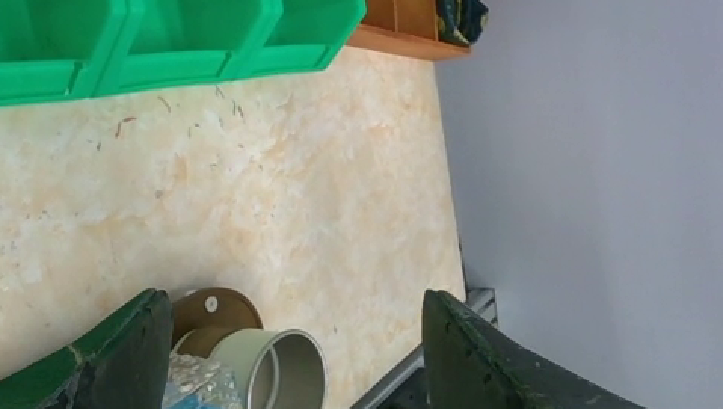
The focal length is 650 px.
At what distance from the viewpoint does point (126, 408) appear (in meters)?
0.105

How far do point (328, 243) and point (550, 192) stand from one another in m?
0.353

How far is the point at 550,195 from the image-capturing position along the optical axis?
33.41 inches

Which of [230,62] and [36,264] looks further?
[230,62]

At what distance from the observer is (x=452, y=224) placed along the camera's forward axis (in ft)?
2.763

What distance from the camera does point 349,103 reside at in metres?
0.656

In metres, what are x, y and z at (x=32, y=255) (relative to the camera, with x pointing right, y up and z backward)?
(-0.196, -0.031, -0.370)

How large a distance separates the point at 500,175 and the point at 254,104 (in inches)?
17.08

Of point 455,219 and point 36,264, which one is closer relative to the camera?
point 36,264

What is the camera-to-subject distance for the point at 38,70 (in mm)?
330

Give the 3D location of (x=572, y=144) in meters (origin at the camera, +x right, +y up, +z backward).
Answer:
(0.252, 0.072, -0.818)

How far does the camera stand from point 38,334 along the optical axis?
0.372m

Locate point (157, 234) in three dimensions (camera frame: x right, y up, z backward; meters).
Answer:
(-0.145, -0.021, -0.450)

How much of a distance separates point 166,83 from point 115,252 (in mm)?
117

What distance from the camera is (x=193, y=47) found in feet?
1.528

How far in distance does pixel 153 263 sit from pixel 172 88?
12.8 cm

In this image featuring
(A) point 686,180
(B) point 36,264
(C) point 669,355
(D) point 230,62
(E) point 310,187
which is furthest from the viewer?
(C) point 669,355

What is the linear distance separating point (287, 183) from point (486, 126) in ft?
1.249

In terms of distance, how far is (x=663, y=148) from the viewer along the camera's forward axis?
0.767 m

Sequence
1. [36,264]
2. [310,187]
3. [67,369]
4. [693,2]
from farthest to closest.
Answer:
[693,2] > [310,187] > [36,264] > [67,369]

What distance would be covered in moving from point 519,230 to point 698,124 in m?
0.240

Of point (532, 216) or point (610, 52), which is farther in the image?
point (532, 216)

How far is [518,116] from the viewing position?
33.15 inches
